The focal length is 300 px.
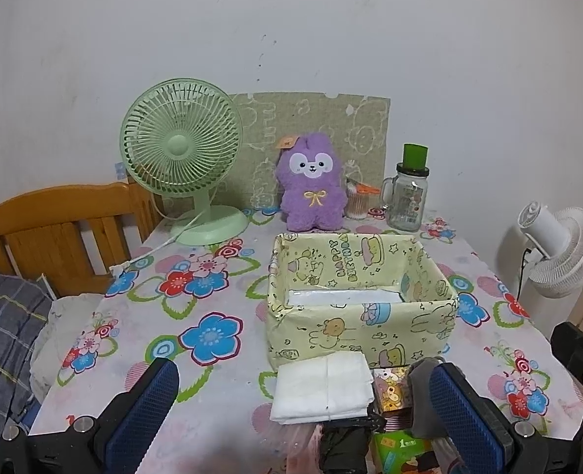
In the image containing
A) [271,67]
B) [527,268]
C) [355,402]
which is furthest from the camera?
[527,268]

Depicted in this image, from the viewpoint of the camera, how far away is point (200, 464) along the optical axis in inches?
8.28

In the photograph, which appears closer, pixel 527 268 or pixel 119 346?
pixel 119 346

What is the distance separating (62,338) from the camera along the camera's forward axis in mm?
451

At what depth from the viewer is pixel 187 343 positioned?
35.0 centimetres

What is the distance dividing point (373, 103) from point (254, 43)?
1.001 feet

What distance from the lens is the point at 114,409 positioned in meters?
0.07

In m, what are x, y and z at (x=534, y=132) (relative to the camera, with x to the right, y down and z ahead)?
(0.702, -0.339, 0.638)

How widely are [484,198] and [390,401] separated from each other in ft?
2.39

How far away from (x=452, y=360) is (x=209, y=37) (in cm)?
75.9

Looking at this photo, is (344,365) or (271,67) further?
(271,67)

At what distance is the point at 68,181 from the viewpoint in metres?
0.69

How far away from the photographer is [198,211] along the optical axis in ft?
2.04

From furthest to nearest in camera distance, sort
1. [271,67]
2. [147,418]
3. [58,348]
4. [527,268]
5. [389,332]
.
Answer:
[527,268] → [271,67] → [58,348] → [389,332] → [147,418]

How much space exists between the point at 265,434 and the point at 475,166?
796 millimetres

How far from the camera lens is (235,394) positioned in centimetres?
28.6

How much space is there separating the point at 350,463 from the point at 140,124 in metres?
0.53

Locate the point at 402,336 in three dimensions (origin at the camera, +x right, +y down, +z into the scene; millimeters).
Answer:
(113, 99, 281)

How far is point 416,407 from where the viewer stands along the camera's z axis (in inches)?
8.33

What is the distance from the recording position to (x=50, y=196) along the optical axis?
66.1 cm

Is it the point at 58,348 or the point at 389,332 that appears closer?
the point at 389,332

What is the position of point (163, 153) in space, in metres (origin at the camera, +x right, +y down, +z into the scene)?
(-0.211, -0.143, 0.456)

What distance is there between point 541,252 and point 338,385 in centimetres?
77.3
